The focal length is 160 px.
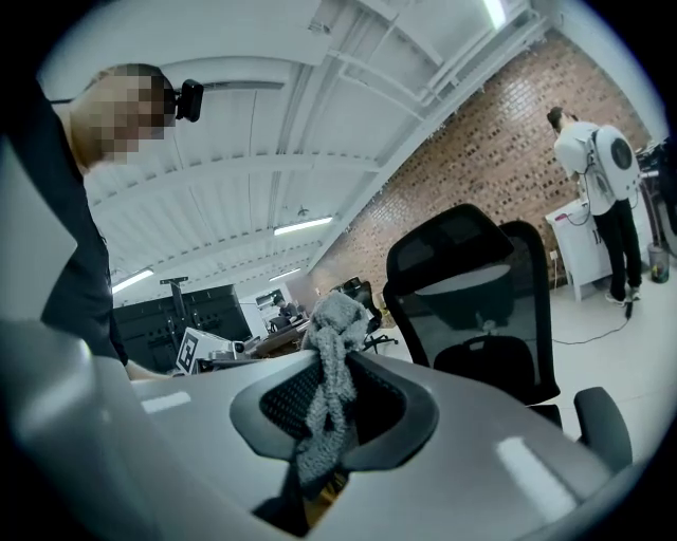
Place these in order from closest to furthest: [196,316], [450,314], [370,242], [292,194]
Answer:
[450,314], [196,316], [292,194], [370,242]

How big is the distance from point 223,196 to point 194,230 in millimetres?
863

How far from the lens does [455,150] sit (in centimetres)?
152.3

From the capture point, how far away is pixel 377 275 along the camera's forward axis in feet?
11.465

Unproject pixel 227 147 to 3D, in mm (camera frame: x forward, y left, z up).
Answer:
(1226, 1166, 1290)

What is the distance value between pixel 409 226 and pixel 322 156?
5.784 feet

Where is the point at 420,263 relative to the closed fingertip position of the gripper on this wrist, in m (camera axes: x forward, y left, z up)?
(0.347, -0.254, 0.072)

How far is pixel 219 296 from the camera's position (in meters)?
1.359

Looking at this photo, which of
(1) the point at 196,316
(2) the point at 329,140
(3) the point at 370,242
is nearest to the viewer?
(1) the point at 196,316

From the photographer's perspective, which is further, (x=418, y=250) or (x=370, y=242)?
(x=370, y=242)

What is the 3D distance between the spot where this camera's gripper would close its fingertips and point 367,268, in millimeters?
3661

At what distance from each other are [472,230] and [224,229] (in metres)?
3.209

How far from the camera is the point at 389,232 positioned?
2887 millimetres

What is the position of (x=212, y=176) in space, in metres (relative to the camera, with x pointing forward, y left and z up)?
(1.306, 1.368, 1.005)

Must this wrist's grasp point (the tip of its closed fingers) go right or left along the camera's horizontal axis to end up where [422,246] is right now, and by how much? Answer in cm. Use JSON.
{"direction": "right", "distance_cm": 25.5}

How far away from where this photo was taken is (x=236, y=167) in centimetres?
142.5

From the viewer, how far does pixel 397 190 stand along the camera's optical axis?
2480 mm

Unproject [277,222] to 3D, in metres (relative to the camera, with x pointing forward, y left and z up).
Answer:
(3.066, 1.252, 0.972)

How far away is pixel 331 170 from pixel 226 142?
1.591m

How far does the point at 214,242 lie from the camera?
2559 mm

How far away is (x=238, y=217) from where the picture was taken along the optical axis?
2.338 meters

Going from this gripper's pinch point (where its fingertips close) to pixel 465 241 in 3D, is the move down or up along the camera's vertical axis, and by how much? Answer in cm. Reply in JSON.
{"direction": "up", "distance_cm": 12.5}

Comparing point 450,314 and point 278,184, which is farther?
point 278,184

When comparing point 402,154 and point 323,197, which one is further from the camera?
point 323,197

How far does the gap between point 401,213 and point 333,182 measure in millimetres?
1322

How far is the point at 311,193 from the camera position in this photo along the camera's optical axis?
270.1 cm

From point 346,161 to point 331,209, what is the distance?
138.4 centimetres
